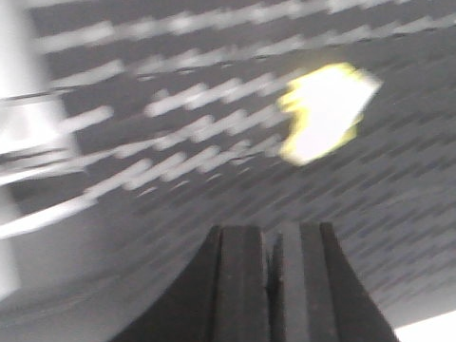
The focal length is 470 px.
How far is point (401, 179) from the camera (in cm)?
26.5
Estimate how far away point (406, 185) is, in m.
0.267
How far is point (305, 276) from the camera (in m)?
0.090
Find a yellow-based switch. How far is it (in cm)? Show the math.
Position in the image: (326, 100)
Edges: (293, 163), (344, 63)
Size in the image = sqrt((344 - 293)**2 + (163 - 63)**2) = 112 px
Physical size ~ 5.8 cm
Distance = focal length * physical size / size in the image = 470 * 5.8 / 112 = 24.3 cm
